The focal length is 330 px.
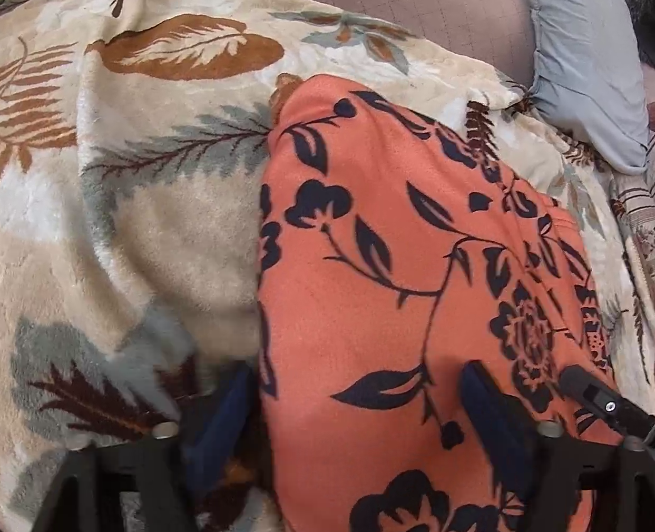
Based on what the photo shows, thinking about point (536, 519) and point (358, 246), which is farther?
point (358, 246)

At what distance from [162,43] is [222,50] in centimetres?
5.0

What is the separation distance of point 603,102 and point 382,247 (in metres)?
0.467

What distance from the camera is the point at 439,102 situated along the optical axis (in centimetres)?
26.5

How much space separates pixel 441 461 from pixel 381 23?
0.388 m

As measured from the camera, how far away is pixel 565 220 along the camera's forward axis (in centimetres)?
20.3

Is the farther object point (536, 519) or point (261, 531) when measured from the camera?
point (261, 531)

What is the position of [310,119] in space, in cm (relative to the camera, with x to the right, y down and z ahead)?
(-0.9, -6.8, 14.0)

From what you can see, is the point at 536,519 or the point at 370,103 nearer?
the point at 536,519

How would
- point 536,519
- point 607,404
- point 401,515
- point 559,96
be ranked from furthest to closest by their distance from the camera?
point 559,96, point 607,404, point 401,515, point 536,519

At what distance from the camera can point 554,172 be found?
12.03 inches

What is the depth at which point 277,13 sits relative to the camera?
0.255 meters

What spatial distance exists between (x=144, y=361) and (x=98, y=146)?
10.5 centimetres

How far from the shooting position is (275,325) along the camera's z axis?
0.348 feet

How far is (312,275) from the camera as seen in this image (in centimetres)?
10.7

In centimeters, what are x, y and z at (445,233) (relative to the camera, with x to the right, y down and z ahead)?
(5.2, -1.5, 13.7)

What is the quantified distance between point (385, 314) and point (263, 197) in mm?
70

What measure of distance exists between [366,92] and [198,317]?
0.441 ft

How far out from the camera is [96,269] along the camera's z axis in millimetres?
105

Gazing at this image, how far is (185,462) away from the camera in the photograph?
0.209ft

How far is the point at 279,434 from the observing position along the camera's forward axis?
9.2cm

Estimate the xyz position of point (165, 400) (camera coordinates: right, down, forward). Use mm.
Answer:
(-62, 49, 103)

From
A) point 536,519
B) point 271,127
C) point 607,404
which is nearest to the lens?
point 536,519
